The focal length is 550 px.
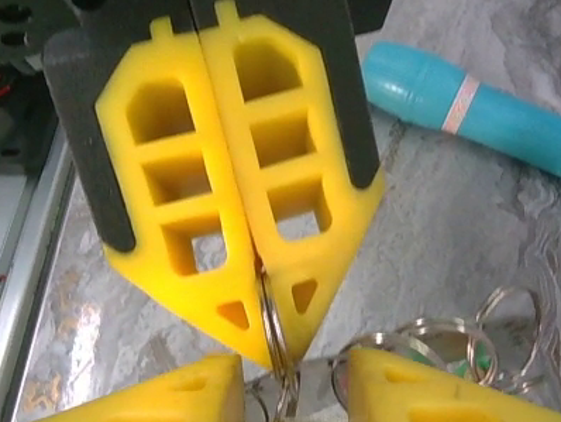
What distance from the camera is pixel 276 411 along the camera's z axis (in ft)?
0.35

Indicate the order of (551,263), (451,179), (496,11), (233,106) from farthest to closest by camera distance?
(496,11) → (451,179) → (551,263) → (233,106)

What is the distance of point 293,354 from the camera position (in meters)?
0.10

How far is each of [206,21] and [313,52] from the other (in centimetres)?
1.9

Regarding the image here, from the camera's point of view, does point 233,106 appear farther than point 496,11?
No

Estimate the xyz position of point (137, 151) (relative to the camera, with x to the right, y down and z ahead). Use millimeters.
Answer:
(-24, -10, 92)

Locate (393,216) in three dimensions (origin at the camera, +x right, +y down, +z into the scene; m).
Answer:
(0.066, 0.003, 0.318)

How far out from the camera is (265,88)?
0.10 meters

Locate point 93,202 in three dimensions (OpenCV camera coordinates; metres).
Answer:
(-0.032, -0.002, 0.094)

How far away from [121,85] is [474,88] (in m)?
0.28

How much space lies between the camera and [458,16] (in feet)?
1.37

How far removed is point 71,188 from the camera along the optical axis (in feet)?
1.08

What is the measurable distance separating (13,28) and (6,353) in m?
0.21

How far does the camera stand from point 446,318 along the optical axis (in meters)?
0.29

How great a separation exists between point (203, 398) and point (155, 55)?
0.05 metres

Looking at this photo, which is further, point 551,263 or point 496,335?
point 551,263

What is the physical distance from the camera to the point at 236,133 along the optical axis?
93 millimetres

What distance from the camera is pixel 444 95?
1.057 feet

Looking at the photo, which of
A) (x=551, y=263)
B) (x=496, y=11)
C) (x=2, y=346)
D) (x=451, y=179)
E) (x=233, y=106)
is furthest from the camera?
(x=496, y=11)

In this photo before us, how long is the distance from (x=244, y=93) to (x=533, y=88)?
0.34m

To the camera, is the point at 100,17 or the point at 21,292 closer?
the point at 100,17

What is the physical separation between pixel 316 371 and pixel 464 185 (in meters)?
0.25

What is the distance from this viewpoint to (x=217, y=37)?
0.09m
